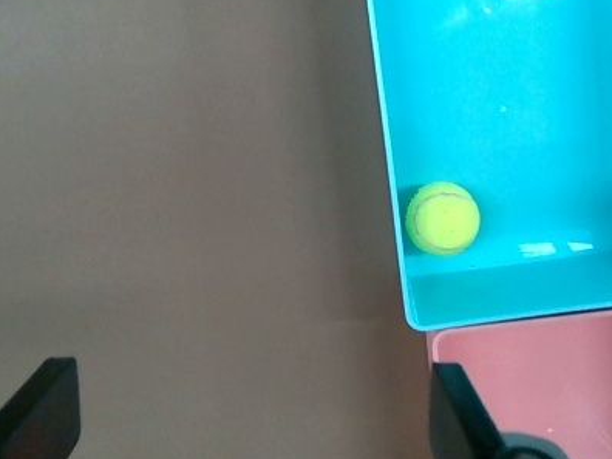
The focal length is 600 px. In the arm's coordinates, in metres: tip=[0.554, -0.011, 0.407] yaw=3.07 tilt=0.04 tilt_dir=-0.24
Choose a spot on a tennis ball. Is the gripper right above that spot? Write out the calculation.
Tennis ball: at (441, 217)
Where the gripper would land: (302, 175)
Offset right in the image ≈ 0.120 m
Offset up in the image ≈ -0.029 m
Image right, in the arm's axes = (cos(yaw), sin(yaw)) = (cos(3.07), sin(3.07)) = (-0.997, 0.072)
Image up, in the arm's axes = (-sin(yaw), cos(yaw)) = (-0.072, -0.997)
Move = offset right × image right + offset up × image up = 0.120 × (-0.997, 0.072) + (-0.029) × (-0.072, -0.997) = (-0.118, 0.038) m
Target = tip + move = (0.554, -0.011) + (-0.118, 0.038) = (0.436, 0.027) m
Distance to move = √((-0.118)² + 0.038²) = 0.124 m
Lined up (within 0.02 m)? 0.124 ≥ 0.02, so no
